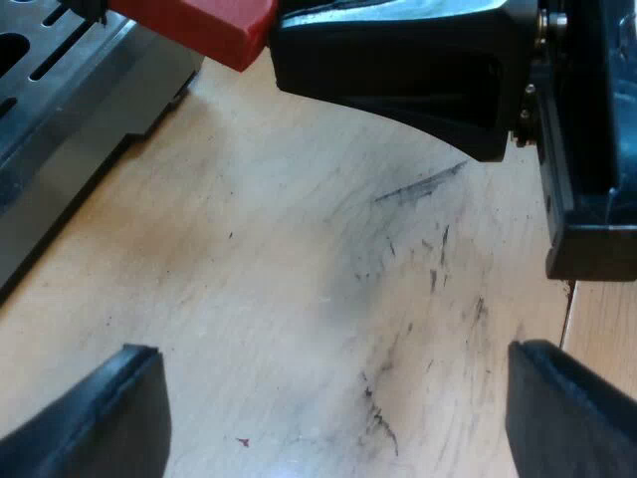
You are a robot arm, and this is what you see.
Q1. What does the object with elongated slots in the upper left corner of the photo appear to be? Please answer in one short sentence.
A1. It appears to be a dark metal plate or frame with slots cut into it.

Q2. which is deeper the spot at x=37, y=109 or the spot at x=334, y=39
Answer in a sentence.
A2. Of the pair the spot at x=37, y=109 and the spot at x=334, y=39, the one farther out is the spot at x=37, y=109.

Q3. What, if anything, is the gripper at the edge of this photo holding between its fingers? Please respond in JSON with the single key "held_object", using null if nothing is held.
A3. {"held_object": null}

Q4. Distance of the spot at pixel x=299, y=259 from the lens? Answer in a sentence.
A4. Relative to the camera, the spot at pixel x=299, y=259 sits at a depth of 31.0 centimetres.

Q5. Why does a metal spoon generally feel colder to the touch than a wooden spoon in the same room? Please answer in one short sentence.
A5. Metal conducts heat away from the hand more quickly than wood does.

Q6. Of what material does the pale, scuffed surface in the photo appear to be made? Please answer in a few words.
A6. It appears to be wood.

